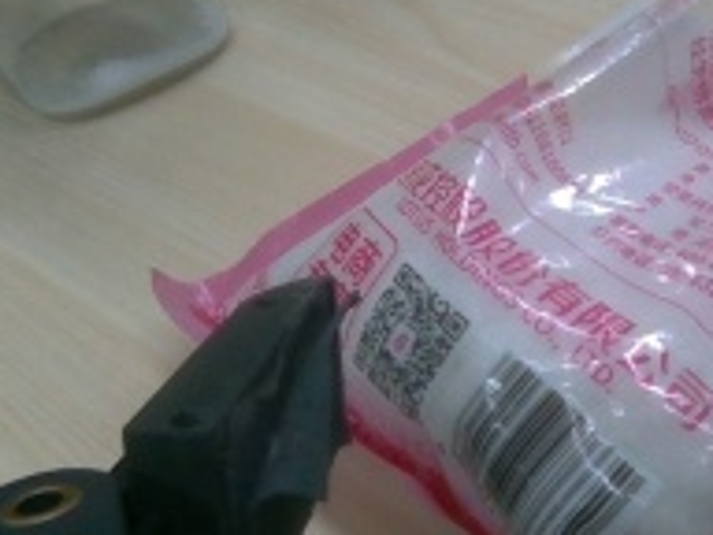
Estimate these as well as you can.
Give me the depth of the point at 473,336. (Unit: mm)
128 millimetres
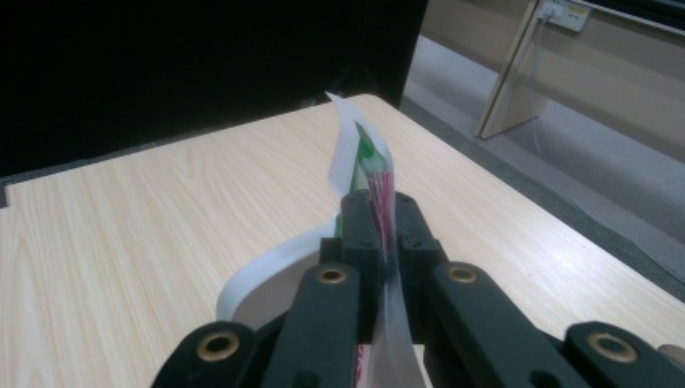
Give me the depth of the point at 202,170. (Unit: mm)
435 millimetres
